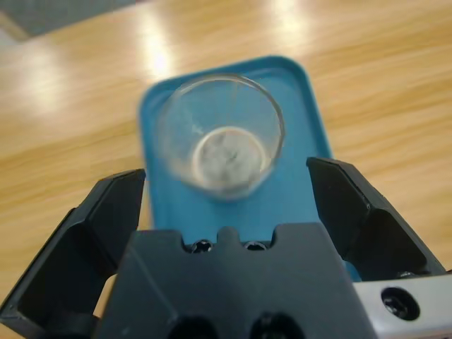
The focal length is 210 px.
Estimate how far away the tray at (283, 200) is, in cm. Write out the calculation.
True size ≈ 17.3 cm
Opposite edges: (146, 165), (326, 140)
Size in pixels = √((326 − 146)² + (165 − 140)²) = 182 px
Distance from the camera = focal length × true size / size in pixels = 210 × 17.3 / 182 = 20.0 cm
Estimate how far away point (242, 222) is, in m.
0.191
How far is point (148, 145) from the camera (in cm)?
21.3
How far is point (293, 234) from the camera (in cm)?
5.6
